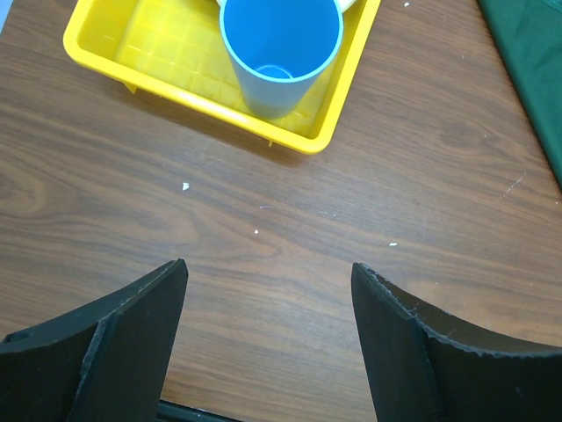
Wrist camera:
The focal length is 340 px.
- How far ahead of the fingertips, along the gripper's axis, is the yellow tray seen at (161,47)? (Unit: millimetres) Roughly is fine. Use a full sentence.
- Depth-wise, along the approach, the yellow tray lies in front of the fingers by 290 millimetres.
